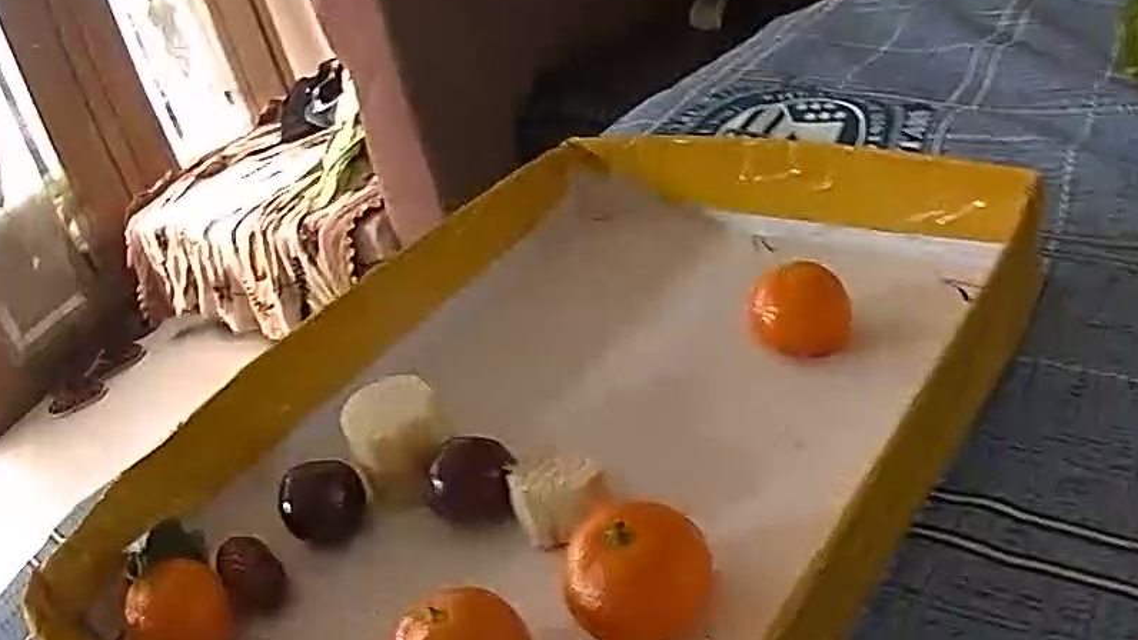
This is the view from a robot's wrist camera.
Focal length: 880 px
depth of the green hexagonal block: Can't see any green hexagonal block
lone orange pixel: [801, 306]
